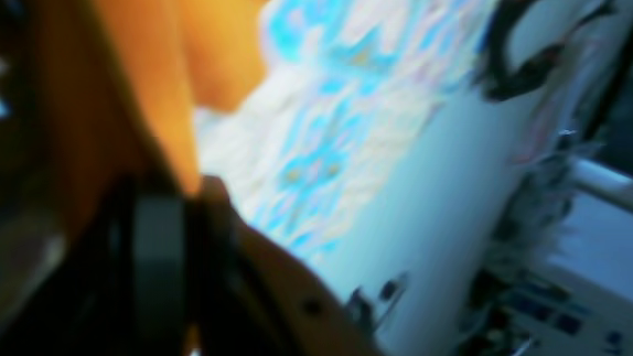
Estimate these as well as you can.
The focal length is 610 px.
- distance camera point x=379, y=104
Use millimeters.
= 334
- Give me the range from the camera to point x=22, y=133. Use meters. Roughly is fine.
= 0.13
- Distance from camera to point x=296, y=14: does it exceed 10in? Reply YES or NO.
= NO
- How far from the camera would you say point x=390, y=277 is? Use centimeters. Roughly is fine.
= 56
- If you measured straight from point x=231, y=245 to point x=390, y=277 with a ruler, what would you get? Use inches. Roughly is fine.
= 19
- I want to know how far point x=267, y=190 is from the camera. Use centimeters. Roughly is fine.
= 26
